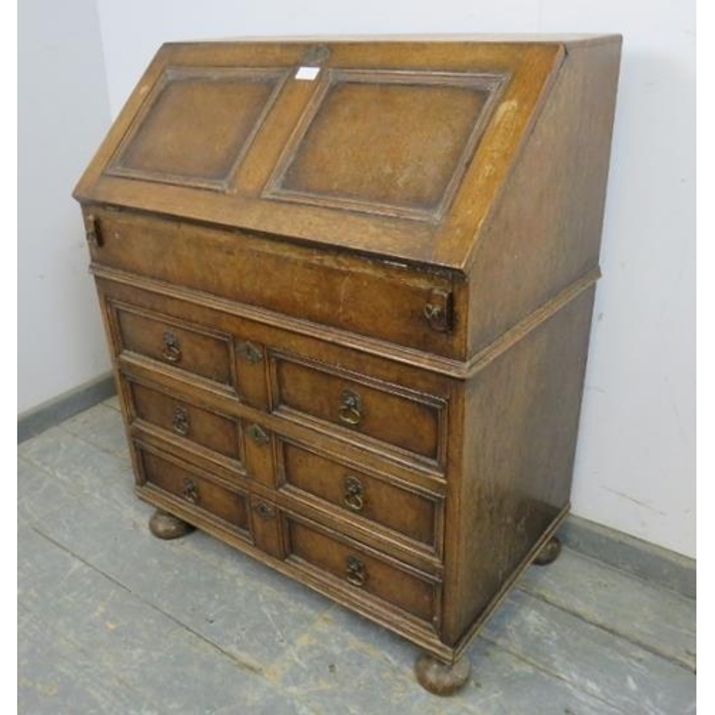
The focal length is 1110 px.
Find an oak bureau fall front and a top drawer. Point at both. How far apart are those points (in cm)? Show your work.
Oak bureau fall front: at (361, 305), depth ~ 172.6 cm
Top drawer: at (288, 278), depth ~ 180.0 cm
Gap in the image plane ~ 12.7 cm
Depth gap = 180.0 - 172.6 = 7.4 cm
Straight-line distance = sqrt(gap in the image plane**2 + depth gap**2) = sqrt(12.7**2 + 7.4**2) = 14.7 cm
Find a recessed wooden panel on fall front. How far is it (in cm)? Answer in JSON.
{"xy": [386, 142], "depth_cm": 174.7}
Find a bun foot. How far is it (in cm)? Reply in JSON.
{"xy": [442, 674], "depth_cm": 195.0}
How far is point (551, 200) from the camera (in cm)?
176.9
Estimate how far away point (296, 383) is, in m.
1.895
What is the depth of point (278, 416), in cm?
194.6
